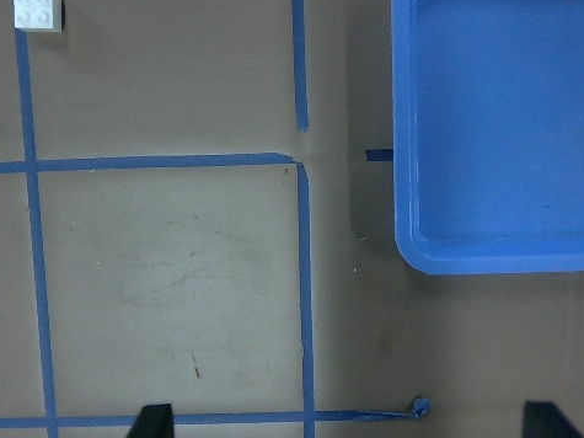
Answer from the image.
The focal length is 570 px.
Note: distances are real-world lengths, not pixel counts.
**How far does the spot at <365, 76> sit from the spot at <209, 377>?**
It comes to 30.4 cm.

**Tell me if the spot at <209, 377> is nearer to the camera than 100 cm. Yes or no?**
yes

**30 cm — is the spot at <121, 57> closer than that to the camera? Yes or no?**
no

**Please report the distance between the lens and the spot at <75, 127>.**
Maybe 50.1 cm.

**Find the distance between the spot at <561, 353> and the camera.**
It's 51.5 cm away.

